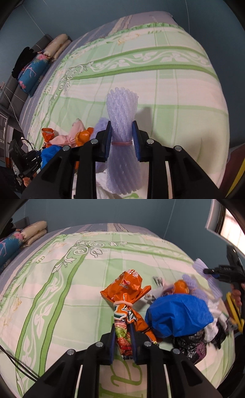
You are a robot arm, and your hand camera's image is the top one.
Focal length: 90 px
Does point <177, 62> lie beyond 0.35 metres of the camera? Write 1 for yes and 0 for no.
0

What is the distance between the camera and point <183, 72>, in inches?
6.8 inches

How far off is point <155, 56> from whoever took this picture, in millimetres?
232 millimetres

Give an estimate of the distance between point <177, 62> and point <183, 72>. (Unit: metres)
0.038 metres

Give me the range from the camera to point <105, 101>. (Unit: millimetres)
243 millimetres

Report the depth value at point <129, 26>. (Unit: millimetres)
580 millimetres

